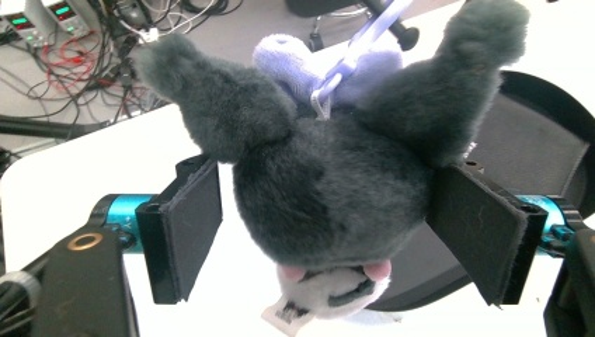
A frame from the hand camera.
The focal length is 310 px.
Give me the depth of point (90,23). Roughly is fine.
Around 118 centimetres.
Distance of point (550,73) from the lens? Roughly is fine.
Around 34 centimetres.
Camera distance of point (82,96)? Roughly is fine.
Around 113 centimetres.
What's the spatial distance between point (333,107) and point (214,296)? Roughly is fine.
Around 21 centimetres.
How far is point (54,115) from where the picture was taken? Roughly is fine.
Around 110 centimetres.
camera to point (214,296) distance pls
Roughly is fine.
Around 25 centimetres.
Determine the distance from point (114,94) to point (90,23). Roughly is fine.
Around 32 centimetres.
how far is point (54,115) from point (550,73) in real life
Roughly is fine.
Around 140 centimetres.
